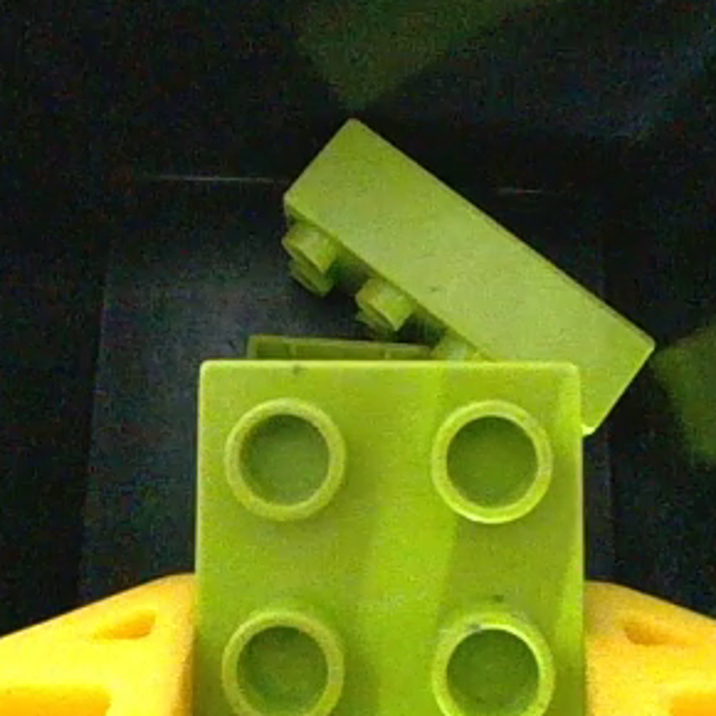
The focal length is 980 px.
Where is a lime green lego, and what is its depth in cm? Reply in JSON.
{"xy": [388, 539], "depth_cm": 8.0}
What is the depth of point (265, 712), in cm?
7.6
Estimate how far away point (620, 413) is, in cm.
18.0
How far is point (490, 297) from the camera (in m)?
0.160
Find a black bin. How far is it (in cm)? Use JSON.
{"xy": [114, 72], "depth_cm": 14.9}
